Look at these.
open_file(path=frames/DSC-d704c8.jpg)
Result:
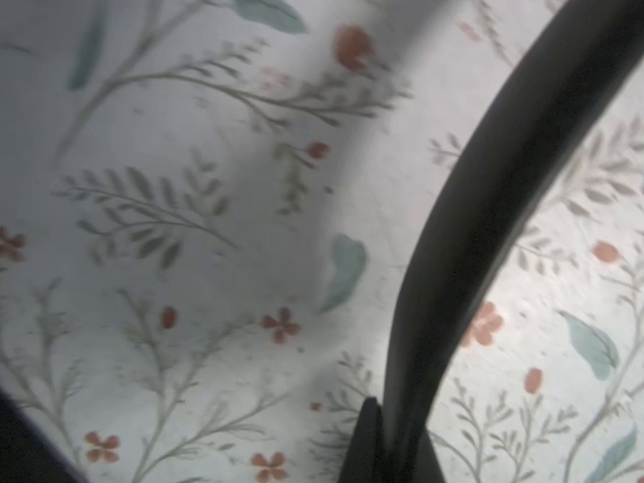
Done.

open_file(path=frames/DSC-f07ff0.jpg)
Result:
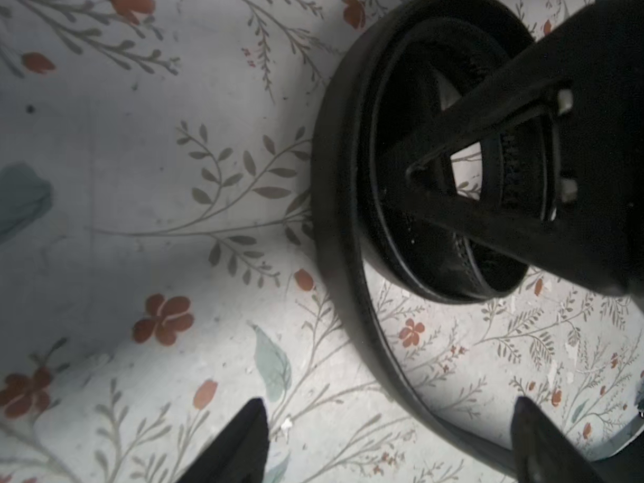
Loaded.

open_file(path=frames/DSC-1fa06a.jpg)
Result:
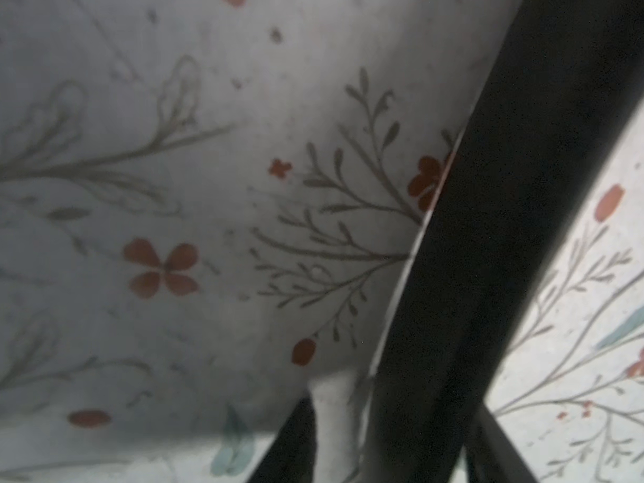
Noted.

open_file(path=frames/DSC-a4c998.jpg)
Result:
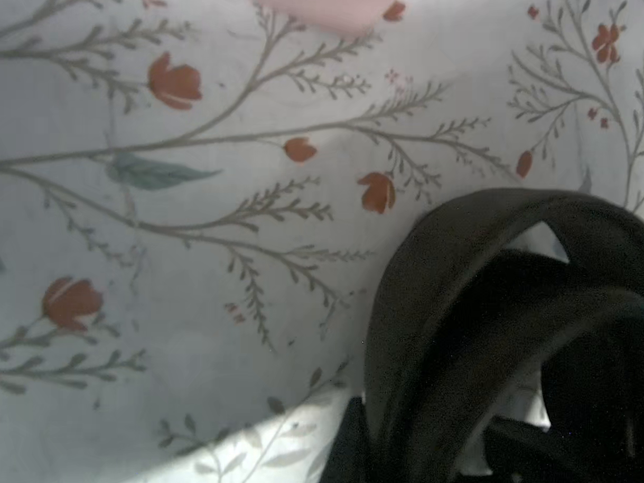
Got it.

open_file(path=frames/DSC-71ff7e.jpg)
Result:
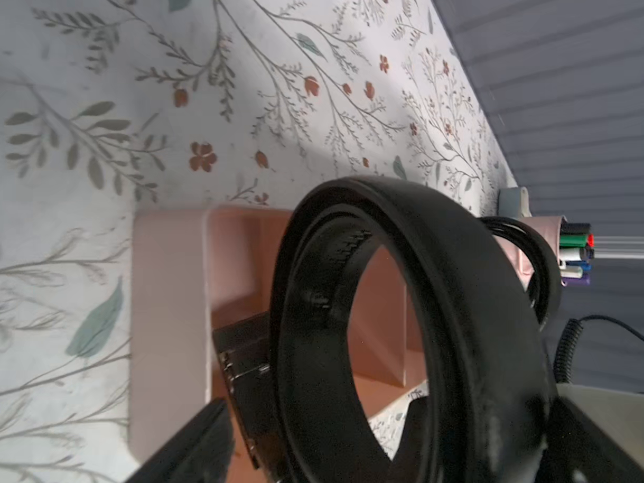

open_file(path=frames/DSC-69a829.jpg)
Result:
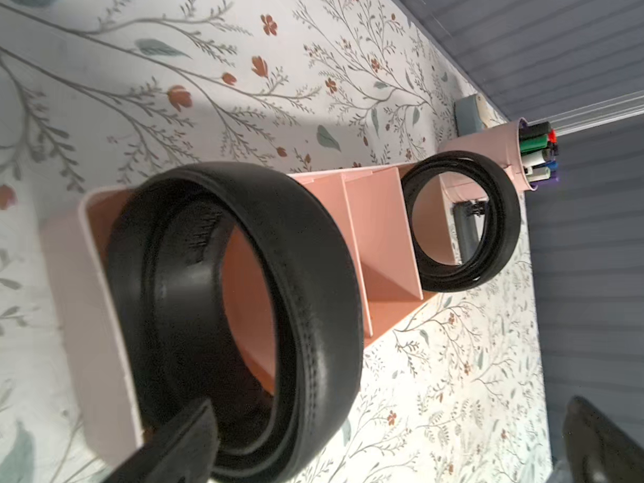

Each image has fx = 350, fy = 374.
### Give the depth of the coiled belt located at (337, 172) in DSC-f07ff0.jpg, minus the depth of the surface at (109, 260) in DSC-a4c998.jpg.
2.6cm

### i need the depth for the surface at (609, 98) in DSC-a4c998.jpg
about 10.8cm

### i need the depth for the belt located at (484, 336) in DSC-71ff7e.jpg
about 8.2cm

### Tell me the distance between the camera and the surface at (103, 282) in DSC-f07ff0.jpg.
about 12.3cm

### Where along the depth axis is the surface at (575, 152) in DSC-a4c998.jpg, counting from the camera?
about 11.0cm

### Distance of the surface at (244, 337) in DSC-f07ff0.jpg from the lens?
about 14.1cm

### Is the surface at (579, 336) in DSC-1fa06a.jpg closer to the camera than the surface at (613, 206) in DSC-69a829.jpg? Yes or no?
yes

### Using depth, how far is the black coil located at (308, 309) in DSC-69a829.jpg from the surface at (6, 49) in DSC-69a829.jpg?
about 19.5cm

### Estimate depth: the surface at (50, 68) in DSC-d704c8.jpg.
about 12.1cm

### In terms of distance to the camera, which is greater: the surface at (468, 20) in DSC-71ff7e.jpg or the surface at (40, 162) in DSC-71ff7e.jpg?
the surface at (468, 20) in DSC-71ff7e.jpg

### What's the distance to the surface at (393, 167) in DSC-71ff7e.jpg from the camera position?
about 35.3cm

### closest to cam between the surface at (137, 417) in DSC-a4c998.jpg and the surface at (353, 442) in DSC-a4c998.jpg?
the surface at (353, 442) in DSC-a4c998.jpg

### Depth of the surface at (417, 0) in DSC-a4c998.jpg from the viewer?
about 9.2cm

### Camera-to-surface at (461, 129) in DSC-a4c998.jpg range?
about 10.2cm

